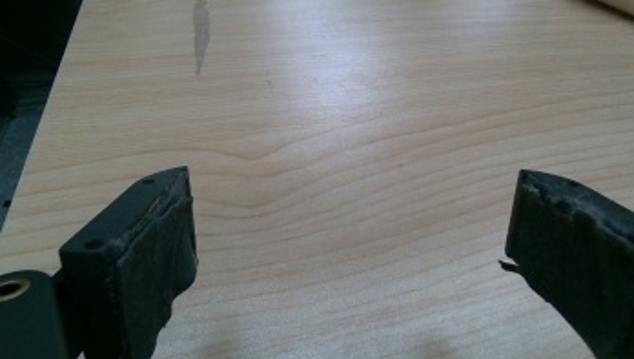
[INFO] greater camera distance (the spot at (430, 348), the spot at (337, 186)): the spot at (337, 186)
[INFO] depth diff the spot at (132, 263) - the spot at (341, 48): -15.3 cm
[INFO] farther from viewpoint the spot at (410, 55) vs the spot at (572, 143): the spot at (410, 55)
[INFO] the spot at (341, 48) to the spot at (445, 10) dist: 8.6 cm
